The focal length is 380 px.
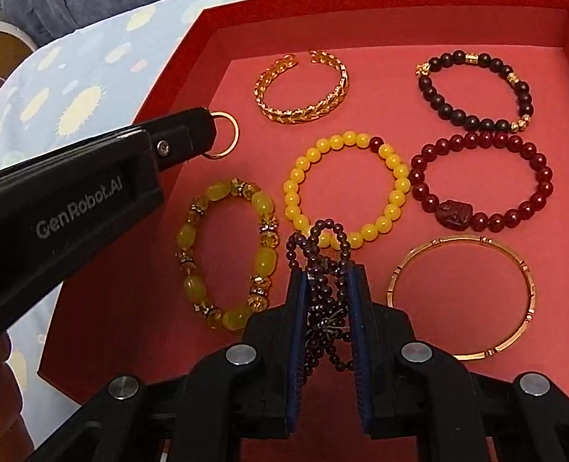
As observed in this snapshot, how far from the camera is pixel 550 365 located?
11.6cm

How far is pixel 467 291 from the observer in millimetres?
142

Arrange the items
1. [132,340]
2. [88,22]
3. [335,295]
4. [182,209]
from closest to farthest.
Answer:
1. [335,295]
2. [132,340]
3. [182,209]
4. [88,22]

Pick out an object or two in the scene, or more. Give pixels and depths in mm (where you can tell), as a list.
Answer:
- bunched dark purple bead strand (322, 246)
- red bead bracelet (481, 181)
- dark bead bracelet (474, 92)
- thin gold bangle (461, 296)
- yellow bead bracelet (347, 191)
- gold open cuff (302, 92): 222 mm

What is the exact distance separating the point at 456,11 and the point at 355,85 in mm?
77

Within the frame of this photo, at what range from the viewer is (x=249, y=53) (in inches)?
9.90

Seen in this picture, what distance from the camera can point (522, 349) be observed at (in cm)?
12.4

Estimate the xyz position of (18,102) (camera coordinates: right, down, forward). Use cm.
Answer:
(-37.4, -16.0, 41.5)

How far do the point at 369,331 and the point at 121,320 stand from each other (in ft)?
0.491

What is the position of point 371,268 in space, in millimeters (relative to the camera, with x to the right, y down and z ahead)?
(37, 16, 162)

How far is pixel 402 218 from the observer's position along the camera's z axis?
166 millimetres

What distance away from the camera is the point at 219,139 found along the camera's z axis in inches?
9.02

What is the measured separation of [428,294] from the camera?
0.148 m

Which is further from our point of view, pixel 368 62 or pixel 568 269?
pixel 368 62

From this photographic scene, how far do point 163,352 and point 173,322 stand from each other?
16mm

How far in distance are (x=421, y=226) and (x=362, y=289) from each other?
74mm

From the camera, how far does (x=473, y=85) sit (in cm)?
18.2

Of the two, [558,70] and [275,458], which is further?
[558,70]
